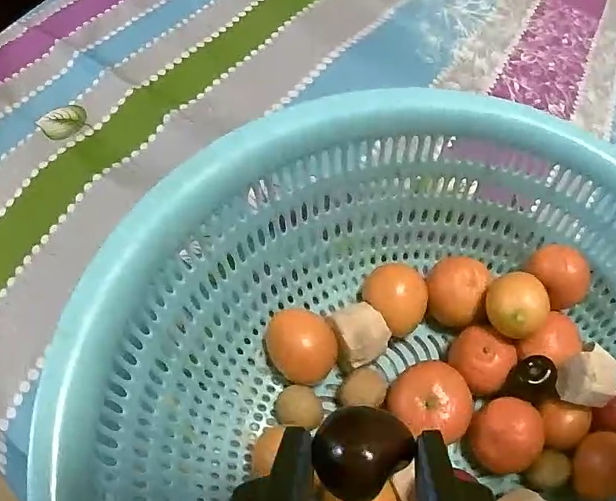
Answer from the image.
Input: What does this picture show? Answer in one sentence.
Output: A black gripper holds a dark, shiny round object over a light blue perforated basket containing orange fruits and other small items.
Input: Guess how far the spot at pixel (x=74, y=440) is from the lens. Give it in m. Leave out the unit.
Output: 0.141
Input: How much further from the camera does the spot at pixel (x=355, y=125) appear to be than the light blue perforated basket at pixel (x=182, y=239)? Give it in m. Leave out the unit.
Output: 0.029
Input: When you look at this picture and think about how far things are from the camera, which would you say is nearer, the dark purple fruit at pixel (x=358, y=454) or the spot at pixel (x=84, y=394)?
Output: dark purple fruit at pixel (x=358, y=454)
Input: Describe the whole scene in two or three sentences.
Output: A light blue plastic basket full of small holes sits on a striped, patterned cloth. Inside it are many round orange and reddish fruits, a few small brown round items, some pale blocky pieces and a dark shiny object. Another dark, glossy round object is held between the black fingers of a gripper at the bottom of the view.
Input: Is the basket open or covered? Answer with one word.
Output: Open
Input: For the log: distance between the dark purple fruit at pixel (x=358, y=454) and the light blue perforated basket at pixel (x=182, y=239)? Give it in m. Leave out the unit.
Output: 0.116
